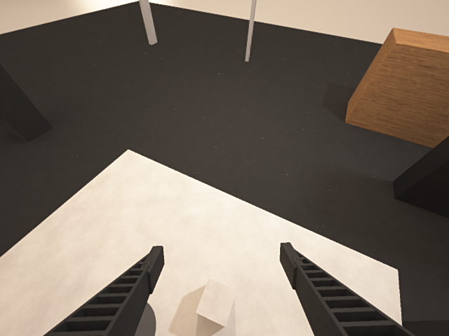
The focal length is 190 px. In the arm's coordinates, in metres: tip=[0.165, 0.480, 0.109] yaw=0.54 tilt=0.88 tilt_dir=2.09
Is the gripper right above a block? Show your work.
Block: pixel (216, 302)
Where the gripper would land if it went straight down: (218, 288)
Gap right in the picture: about -0.003 m
Gap up in the picture: about -0.019 m
Picture right, in the arm's axes = (cos(yaw), sin(yaw)) = (cos(0.54), sin(0.54)) = (0.858, 0.514)
Picture up, in the arm's axes = (-sin(yaw), cos(yaw)) = (-0.514, 0.858)
Move = gap right * picture right + gap up * picture up = -0.003 * (0.858, 0.514) + (-0.019) * (-0.514, 0.858) = (0.007, -0.018) m
Goal = tip + move = (0.165, 0.480) + (0.007, -0.018) = (0.172, 0.462) m
Distance to move = sqrt(0.007^2 + (-0.018)^2) = 0.019 m
Lined up (within 0.02 m)? 0.019 < 0.02, so yes
